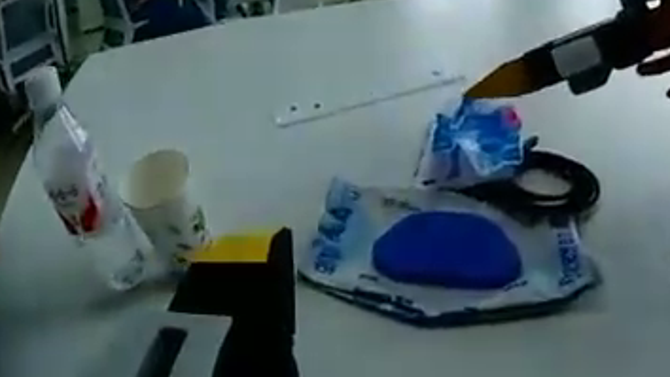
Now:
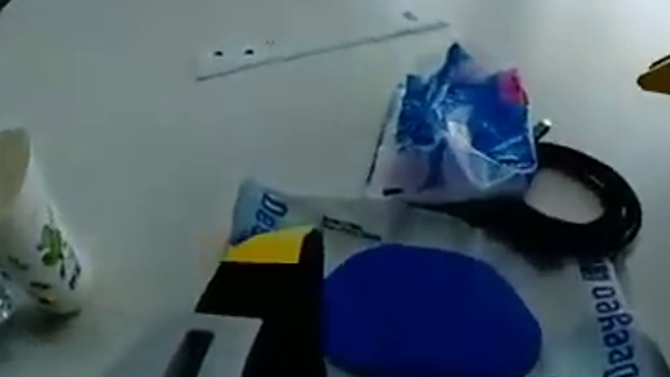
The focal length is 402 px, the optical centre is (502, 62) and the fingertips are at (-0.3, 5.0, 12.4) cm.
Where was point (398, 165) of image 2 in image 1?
[433, 166]
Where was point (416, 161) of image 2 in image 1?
[443, 161]
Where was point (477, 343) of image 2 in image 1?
[479, 261]
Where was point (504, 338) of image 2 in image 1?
[496, 261]
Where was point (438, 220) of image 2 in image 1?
[458, 198]
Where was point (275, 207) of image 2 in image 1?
[352, 194]
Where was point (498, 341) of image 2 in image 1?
[492, 263]
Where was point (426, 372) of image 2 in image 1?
[445, 280]
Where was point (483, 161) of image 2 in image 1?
[486, 159]
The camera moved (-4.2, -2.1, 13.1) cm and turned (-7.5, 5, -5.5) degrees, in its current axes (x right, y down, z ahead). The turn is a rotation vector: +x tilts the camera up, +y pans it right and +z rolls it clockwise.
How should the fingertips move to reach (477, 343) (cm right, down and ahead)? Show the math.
In image 1: (479, 261)
Lens distortion: too large to triangulate
Depth: about 14.7 cm
Right of the camera: about -1.1 cm
Down from the camera: about 12.5 cm
From the fingertips = (right, down, depth) - fingertips = (-1.1, 12.5, 14.7) - (-0.3, 5.0, 12.4) = (-0.8, 7.5, 2.3) cm
Between the fingers? no
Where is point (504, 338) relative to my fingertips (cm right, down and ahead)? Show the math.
In image 1: (496, 261)
Lens distortion: too large to triangulate
Depth: about 15.1 cm
Right of the camera: about 0.1 cm
Down from the camera: about 12.5 cm
From the fingertips = (right, down, depth) - fingertips = (0.1, 12.5, 15.1) - (-0.3, 5.0, 12.4) = (0.4, 7.5, 2.7) cm
Between the fingers? no
